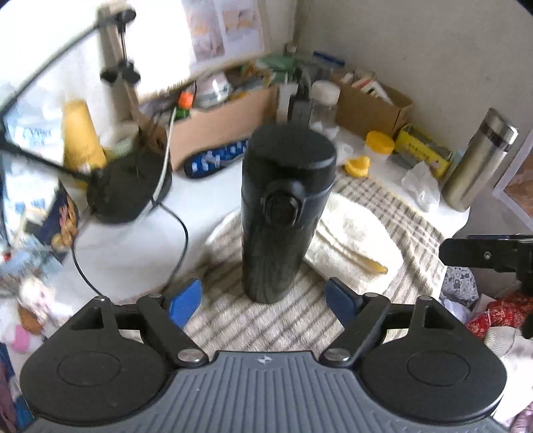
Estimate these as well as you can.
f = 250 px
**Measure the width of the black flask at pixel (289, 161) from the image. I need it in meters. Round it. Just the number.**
0.06

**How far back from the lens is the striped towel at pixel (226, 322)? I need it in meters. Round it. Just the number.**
0.27

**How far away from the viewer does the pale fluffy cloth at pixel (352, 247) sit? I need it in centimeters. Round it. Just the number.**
30

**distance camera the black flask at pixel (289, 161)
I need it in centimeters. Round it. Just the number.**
14

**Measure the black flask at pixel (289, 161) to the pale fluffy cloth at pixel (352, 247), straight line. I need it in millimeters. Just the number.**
201

